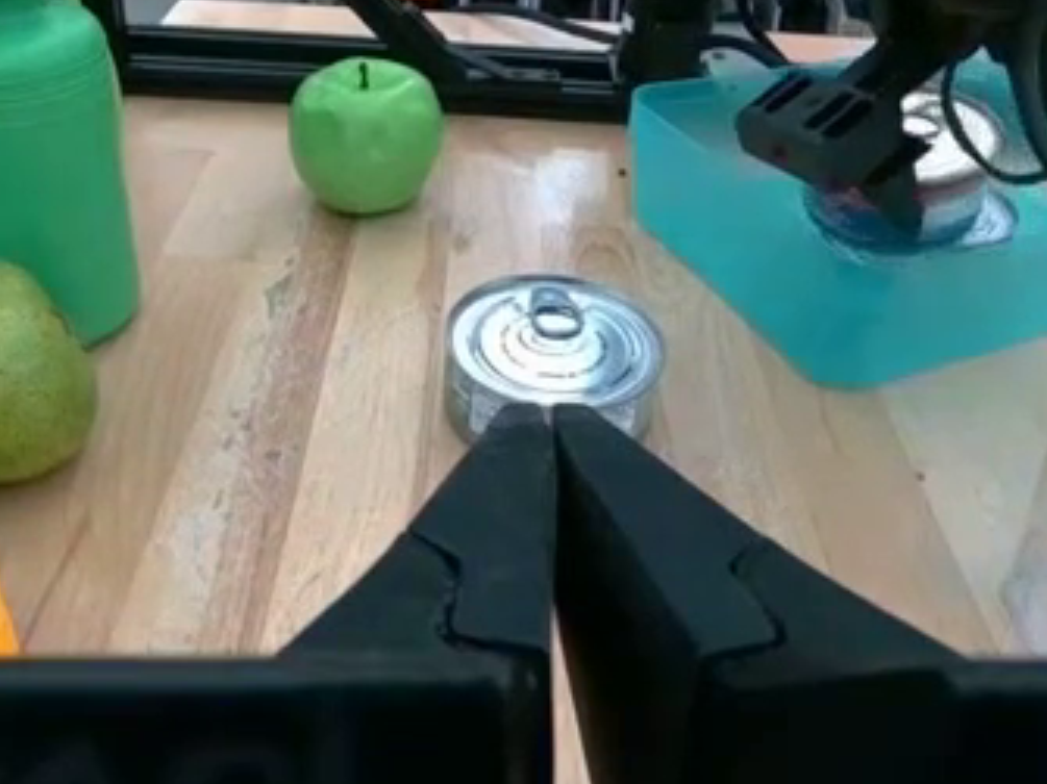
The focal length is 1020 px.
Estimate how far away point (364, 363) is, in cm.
43.0
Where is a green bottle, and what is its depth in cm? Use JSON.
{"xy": [10, 70], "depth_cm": 36.1}
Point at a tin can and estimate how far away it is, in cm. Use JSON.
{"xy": [551, 345], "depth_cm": 39.3}
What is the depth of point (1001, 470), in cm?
39.1
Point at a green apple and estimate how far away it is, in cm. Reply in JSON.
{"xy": [364, 101], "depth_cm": 49.8}
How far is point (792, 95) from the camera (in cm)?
39.1
